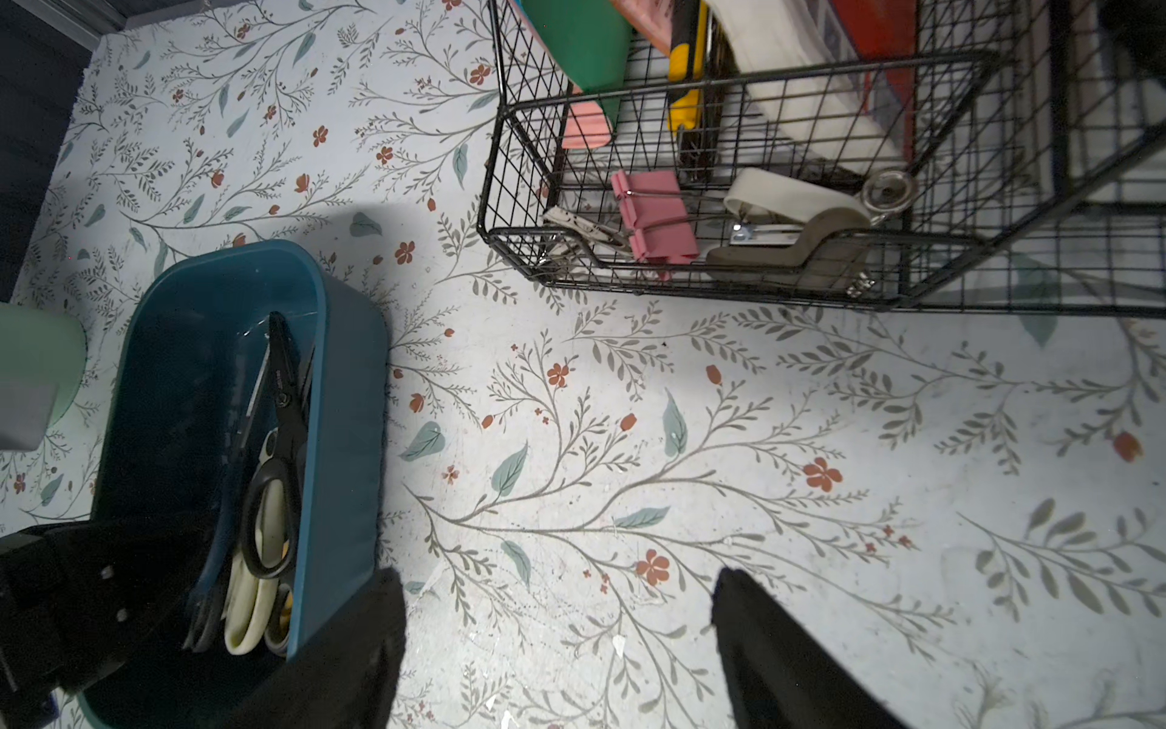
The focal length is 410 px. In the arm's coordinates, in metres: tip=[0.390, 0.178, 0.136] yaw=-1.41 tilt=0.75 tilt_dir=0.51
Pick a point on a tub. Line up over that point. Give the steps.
Tub: at (344, 441)
Where the gripper would land: (639, 519)
Error right in the picture ≈ -0.149 m
Error up in the picture ≈ 0.035 m
Picture right, in the arm's axes = (cos(yaw), sin(yaw)) = (cos(-1.41), sin(-1.41)) = (0.160, -0.987)
Picture up, in the arm's axes = (-sin(yaw), cos(yaw)) = (0.987, 0.160)
Move = error right × picture right + error up × picture up = -0.149 × (0.160, -0.987) + 0.035 × (0.987, 0.160) = (0.011, 0.153) m
Target = tip + move = (0.390, 0.178) + (0.011, 0.153) = (0.401, 0.331) m
Length of the move = √(0.011² + 0.153²) = 0.153 m
Already lined up (within 0.02 m)? 0.153 ≥ 0.02, so no
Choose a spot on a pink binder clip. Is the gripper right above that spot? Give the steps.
Pink binder clip: at (657, 214)
Where the gripper would land: (639, 519)
Error right in the picture ≈ 0.018 m
Error up in the picture ≈ 0.141 m
Picture right, in the arm's axes = (cos(yaw), sin(yaw)) = (cos(-1.41), sin(-1.41)) = (0.160, -0.987)
Picture up, in the arm's axes = (-sin(yaw), cos(yaw)) = (0.987, 0.160)
Move = error right × picture right + error up × picture up = 0.018 × (0.160, -0.987) + 0.141 × (0.987, 0.160) = (0.142, 0.005) m
Target = tip + move = (0.390, 0.178) + (0.142, 0.005) = (0.532, 0.183) m
Length of the move = √(0.142² + 0.005²) = 0.142 m
Lined up (within 0.02 m)? 0.142 ≥ 0.02, so no
